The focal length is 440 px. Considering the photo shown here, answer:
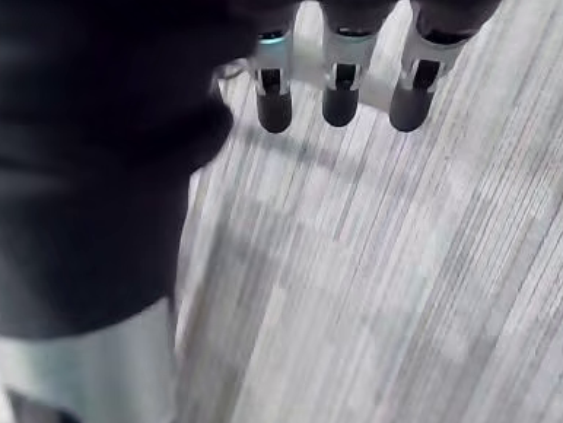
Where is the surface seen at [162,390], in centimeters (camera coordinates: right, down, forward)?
(-2.2, 3.4, 8.3)

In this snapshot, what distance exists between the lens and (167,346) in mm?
81

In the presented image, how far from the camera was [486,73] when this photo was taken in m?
0.57

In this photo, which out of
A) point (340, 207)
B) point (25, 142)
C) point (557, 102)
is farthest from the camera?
point (340, 207)

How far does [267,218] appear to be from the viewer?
0.77m

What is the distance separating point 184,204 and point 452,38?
8.8cm

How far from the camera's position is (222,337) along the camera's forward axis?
32.54 inches

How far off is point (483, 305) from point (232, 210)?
0.44 m

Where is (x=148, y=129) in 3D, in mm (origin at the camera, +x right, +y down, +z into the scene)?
(-18, -11, 58)

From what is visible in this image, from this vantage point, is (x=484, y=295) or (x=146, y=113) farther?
(x=484, y=295)

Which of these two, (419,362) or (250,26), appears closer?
(250,26)

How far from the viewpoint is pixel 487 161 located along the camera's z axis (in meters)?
0.57

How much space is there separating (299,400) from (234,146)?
452mm

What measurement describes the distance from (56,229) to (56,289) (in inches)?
0.43

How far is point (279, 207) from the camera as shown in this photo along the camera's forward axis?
2.469 ft

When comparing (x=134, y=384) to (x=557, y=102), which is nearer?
(x=134, y=384)

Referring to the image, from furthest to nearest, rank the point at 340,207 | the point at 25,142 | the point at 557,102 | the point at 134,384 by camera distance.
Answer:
the point at 340,207
the point at 557,102
the point at 134,384
the point at 25,142

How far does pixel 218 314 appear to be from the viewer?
0.83 metres

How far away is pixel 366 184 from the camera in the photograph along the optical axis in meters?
0.66

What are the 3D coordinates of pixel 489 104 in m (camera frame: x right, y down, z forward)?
(0.263, -0.136, 0.572)

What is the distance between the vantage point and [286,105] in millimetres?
175

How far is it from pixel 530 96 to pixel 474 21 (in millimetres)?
526

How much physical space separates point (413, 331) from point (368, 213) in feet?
0.58
